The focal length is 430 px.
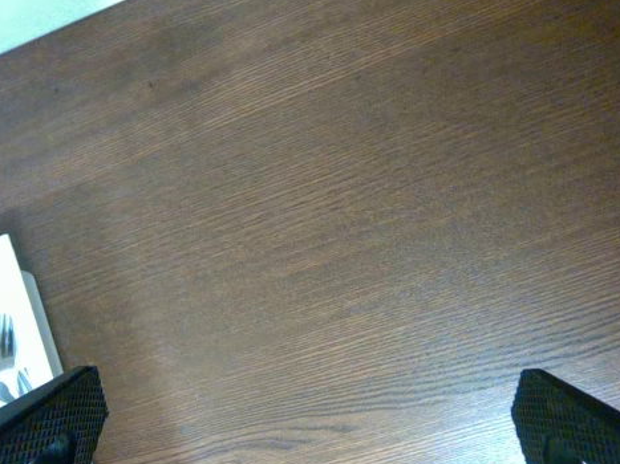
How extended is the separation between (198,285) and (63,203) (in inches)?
5.84

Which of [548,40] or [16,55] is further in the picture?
[16,55]

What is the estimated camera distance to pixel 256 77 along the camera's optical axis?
371mm

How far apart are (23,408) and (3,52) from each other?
45.8 centimetres

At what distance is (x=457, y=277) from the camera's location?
1.115ft

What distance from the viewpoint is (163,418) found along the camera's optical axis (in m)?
0.359

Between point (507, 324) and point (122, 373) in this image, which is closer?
point (507, 324)

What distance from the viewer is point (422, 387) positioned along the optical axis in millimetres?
337

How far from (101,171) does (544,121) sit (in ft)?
1.232

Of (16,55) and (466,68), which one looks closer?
(466,68)

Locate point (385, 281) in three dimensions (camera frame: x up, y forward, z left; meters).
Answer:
(-0.040, 0.346, -0.061)

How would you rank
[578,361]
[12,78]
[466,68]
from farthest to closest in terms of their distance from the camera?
[12,78] → [466,68] → [578,361]

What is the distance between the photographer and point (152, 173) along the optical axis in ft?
1.232

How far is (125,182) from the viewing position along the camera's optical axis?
1.240 ft

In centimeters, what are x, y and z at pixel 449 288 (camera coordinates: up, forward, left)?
(-4.4, 34.0, -11.0)

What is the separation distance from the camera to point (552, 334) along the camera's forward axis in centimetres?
32.9

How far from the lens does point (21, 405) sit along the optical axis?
0.072 m

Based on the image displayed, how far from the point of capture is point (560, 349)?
1.074ft

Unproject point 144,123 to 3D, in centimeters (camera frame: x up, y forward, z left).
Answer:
(9.6, 38.0, 14.7)

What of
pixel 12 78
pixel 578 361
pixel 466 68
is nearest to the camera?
pixel 578 361

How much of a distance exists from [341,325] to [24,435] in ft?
0.954

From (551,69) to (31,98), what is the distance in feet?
1.494

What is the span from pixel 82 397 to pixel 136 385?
311mm
